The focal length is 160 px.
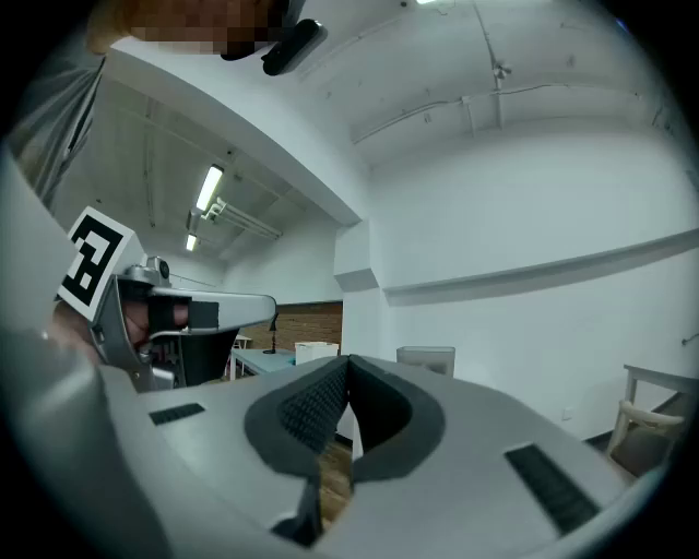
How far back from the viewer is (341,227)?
1641mm

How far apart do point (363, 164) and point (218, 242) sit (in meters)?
4.175

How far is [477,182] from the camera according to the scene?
1074 millimetres

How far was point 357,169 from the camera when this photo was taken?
63.42 inches

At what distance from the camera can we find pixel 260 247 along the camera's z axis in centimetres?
333.5

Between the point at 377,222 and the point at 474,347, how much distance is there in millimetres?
1379

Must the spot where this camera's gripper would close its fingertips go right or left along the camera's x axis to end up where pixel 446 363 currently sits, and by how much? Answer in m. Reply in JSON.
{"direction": "right", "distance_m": 0.539}

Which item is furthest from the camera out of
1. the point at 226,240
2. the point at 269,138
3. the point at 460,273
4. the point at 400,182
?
the point at 226,240

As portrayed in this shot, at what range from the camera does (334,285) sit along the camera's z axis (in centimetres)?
177.4

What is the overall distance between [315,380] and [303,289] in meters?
2.079

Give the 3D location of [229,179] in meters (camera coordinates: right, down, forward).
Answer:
(-1.896, -1.573, 2.065)

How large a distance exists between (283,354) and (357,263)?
1.359 m

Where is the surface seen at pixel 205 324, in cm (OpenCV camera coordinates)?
(-10.2, 3.4, 9.4)

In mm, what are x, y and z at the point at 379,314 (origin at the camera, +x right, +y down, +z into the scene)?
(248, 298, 1301)

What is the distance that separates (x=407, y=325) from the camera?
51.89 inches

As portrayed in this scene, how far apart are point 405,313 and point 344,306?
56.0 centimetres

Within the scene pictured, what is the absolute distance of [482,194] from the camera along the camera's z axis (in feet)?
3.405

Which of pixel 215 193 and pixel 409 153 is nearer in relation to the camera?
pixel 409 153

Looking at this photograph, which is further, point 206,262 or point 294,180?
point 206,262

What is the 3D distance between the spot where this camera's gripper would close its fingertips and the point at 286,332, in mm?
2429

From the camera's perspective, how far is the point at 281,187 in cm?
226.8

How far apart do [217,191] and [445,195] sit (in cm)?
335.8

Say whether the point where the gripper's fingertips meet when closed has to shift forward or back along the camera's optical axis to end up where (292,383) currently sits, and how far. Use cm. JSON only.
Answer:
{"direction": "back", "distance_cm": 4.2}

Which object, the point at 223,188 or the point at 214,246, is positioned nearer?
the point at 223,188

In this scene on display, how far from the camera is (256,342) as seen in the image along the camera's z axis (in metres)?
2.690

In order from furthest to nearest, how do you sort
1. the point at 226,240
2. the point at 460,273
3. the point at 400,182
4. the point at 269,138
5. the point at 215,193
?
the point at 226,240 > the point at 215,193 > the point at 400,182 > the point at 460,273 > the point at 269,138

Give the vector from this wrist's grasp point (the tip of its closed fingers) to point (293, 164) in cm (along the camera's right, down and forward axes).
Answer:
(-36.5, -81.5, 84.0)
